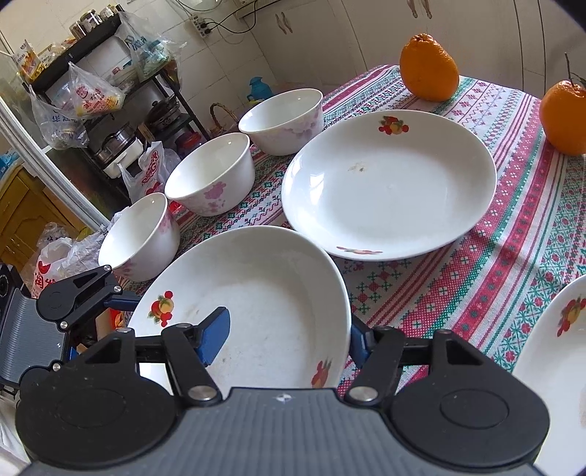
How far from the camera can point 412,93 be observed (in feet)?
0.953

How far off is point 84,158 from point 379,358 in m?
1.651

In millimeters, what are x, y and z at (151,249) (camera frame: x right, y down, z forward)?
(-130, -1, 247)

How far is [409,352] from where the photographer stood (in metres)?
0.081

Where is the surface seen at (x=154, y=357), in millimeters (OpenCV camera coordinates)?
(-46, 38, 84)

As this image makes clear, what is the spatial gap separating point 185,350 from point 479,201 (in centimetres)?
19.4

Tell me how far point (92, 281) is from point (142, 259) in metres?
0.056

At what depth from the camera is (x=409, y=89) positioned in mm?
289

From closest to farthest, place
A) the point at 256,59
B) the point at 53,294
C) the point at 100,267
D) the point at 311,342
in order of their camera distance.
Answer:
the point at 311,342 < the point at 53,294 < the point at 100,267 < the point at 256,59

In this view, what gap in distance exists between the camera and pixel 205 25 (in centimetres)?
118.5

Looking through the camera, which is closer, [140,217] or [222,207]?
[222,207]

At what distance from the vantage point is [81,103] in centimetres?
83.7

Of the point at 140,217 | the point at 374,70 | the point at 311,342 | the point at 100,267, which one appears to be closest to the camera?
the point at 311,342

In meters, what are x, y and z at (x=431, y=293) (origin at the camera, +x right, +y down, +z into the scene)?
(0.098, 0.028, 0.161)

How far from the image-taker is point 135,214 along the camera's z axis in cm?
31.1

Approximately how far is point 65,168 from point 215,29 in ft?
3.981

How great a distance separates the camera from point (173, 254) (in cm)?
27.9

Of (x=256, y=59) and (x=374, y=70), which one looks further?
(x=256, y=59)

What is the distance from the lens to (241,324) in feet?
0.558

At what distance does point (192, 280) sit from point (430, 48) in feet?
1.186

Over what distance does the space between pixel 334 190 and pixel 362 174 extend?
33mm

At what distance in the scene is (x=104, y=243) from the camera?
28.6 centimetres
